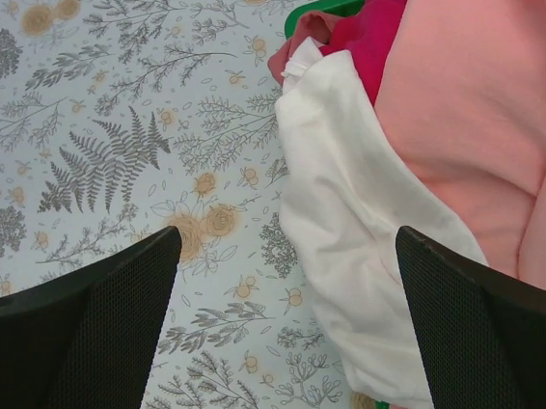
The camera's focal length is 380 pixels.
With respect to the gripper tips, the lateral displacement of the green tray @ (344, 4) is 4 cm right.
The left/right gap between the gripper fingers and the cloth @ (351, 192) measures 4 cm right.
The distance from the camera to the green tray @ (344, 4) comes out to 30 cm.
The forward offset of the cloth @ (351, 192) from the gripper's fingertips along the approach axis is 6 cm.
